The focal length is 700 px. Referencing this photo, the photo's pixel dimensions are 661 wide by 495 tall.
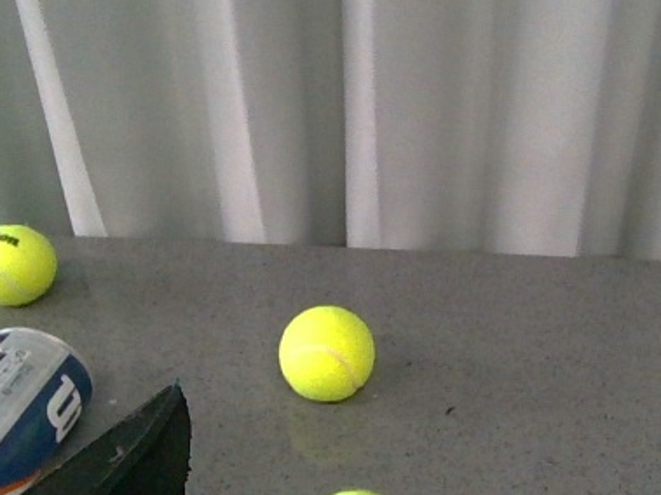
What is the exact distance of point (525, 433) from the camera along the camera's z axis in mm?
461

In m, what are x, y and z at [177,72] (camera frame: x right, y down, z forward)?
(-0.140, -0.162, 0.664)

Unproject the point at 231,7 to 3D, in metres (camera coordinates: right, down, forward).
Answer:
(-0.079, -0.194, 0.576)

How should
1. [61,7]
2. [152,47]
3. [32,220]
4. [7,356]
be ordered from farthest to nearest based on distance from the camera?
[32,220] > [152,47] > [61,7] > [7,356]

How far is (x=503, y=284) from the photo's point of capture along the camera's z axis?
2.067 feet

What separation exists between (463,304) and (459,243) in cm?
12.5

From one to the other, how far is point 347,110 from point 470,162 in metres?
0.130

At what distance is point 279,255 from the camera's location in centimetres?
69.2

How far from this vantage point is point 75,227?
2.396ft

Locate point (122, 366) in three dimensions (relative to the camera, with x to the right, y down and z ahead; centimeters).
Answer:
(-15.6, 9.1, 54.6)

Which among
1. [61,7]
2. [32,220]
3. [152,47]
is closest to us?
[61,7]

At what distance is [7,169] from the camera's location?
73.5 centimetres

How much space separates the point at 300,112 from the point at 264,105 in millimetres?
38

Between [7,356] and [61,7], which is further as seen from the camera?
[61,7]

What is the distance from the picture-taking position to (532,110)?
61.5cm

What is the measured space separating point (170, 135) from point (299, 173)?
13.2 cm

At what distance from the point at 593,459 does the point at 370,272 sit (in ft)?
0.923

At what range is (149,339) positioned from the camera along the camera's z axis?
57.6cm

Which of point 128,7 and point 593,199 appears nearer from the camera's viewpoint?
point 128,7

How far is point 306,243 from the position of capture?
2.389 feet

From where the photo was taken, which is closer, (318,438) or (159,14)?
(318,438)

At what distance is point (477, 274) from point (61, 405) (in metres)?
0.369

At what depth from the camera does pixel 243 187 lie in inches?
26.87
